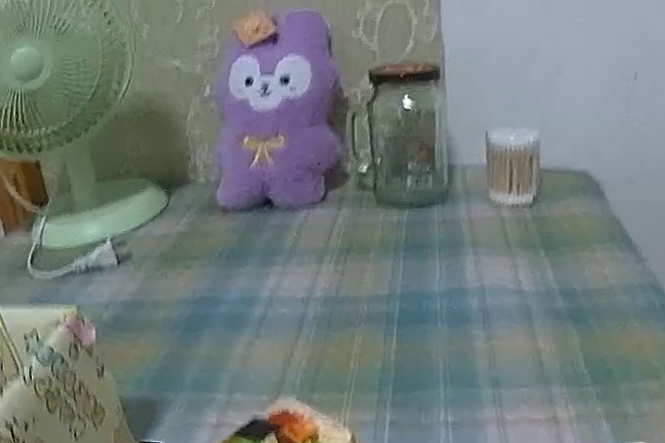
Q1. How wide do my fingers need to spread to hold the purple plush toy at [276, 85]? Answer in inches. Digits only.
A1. 4.6

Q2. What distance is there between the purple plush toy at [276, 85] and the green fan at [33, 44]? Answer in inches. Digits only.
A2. 10.0

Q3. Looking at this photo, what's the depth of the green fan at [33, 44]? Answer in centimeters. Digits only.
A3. 46.8

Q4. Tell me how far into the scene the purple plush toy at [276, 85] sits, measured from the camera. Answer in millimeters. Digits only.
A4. 606

